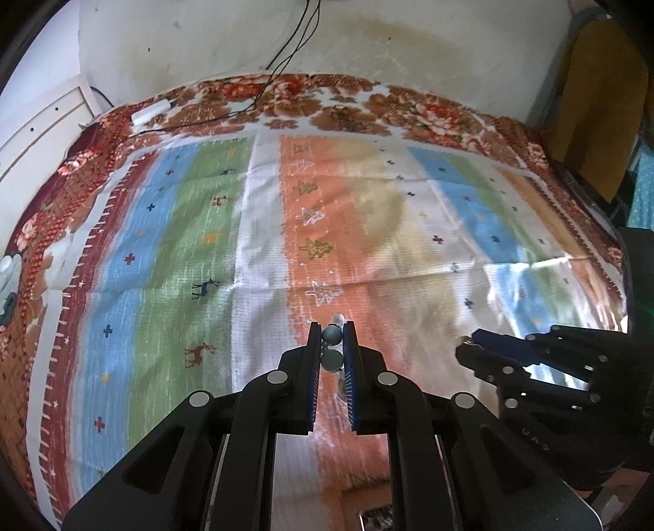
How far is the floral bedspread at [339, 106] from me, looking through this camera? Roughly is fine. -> around 64 centimetres
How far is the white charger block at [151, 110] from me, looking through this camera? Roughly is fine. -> around 53 centimetres
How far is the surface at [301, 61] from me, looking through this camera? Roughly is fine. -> around 64 centimetres
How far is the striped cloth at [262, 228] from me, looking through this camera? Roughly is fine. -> around 33 centimetres
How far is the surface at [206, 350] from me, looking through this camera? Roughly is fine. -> around 22 centimetres
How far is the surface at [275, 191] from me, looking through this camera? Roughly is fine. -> around 39 centimetres
